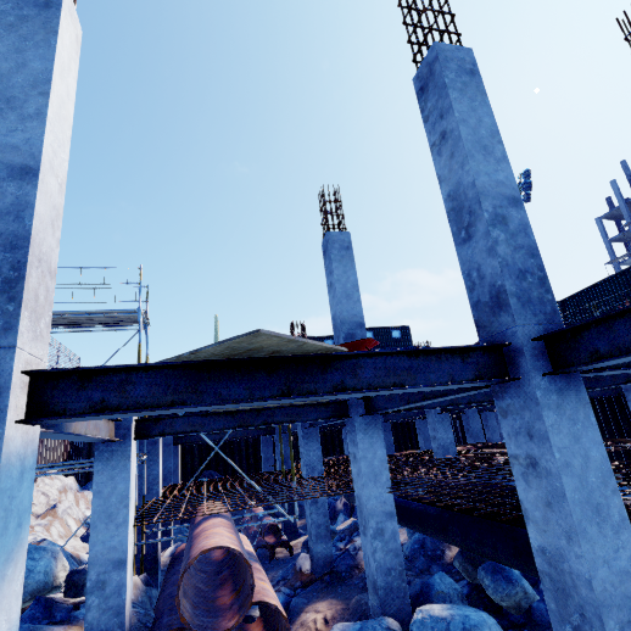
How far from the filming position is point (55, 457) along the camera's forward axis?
19366 mm

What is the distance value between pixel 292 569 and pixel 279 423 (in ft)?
23.1

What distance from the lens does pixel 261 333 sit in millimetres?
2648

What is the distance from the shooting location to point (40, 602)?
7.22 metres

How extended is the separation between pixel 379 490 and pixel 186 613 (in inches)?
158

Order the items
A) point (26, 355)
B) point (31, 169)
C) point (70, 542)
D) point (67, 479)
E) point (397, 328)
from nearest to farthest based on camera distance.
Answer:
point (26, 355) < point (31, 169) < point (70, 542) < point (67, 479) < point (397, 328)

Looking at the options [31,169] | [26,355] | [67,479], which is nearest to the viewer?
[26,355]

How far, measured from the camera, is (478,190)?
4505mm

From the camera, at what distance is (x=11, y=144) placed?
3.25 m

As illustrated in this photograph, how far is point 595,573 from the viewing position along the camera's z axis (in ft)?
11.2

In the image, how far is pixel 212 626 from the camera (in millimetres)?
6640

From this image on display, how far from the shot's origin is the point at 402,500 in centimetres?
1139

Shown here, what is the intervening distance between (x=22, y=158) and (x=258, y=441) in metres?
25.3

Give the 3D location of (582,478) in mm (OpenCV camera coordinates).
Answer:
(2450, 1487, 3661)

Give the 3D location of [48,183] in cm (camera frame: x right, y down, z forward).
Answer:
(-239, -119, 342)

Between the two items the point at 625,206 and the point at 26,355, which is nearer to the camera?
the point at 26,355

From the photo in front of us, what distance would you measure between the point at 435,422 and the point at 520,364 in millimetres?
11135

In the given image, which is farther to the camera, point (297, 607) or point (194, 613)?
point (297, 607)

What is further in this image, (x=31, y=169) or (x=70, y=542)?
(x=70, y=542)

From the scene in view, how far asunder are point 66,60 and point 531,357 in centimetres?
566

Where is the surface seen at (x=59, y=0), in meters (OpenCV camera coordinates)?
(-2.61, -3.21, 3.84)

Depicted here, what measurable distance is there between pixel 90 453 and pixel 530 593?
2433 cm

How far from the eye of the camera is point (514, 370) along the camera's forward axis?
408 centimetres
